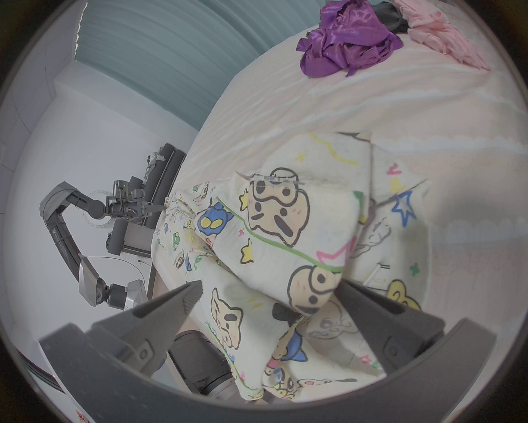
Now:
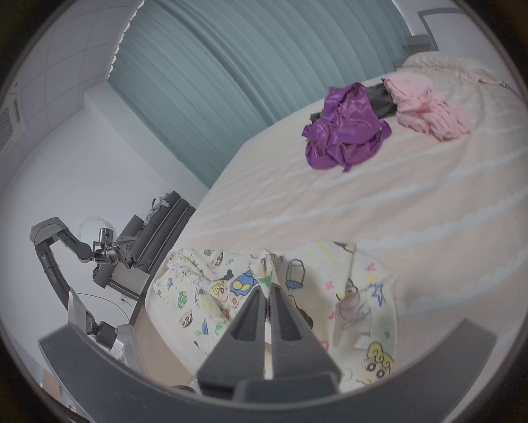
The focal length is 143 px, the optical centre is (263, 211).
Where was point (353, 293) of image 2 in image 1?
[368, 207]
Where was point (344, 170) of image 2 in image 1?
[347, 74]
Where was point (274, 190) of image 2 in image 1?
[264, 107]
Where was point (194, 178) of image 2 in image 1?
[186, 125]
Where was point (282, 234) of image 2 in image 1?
[271, 148]
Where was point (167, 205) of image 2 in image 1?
[163, 159]
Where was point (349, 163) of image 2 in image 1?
[352, 66]
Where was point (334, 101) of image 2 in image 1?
[332, 11]
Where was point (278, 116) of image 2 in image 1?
[271, 44]
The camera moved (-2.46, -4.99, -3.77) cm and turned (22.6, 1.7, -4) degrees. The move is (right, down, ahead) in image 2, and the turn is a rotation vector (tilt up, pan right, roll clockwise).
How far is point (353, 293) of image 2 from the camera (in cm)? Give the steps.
In image 1: (368, 207)
Lens distortion: too large to triangulate
Depth by eye ≈ 12.8 cm
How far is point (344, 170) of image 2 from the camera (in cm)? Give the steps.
In image 1: (347, 74)
Lens distortion: too large to triangulate
Depth by eye ≈ 26.5 cm
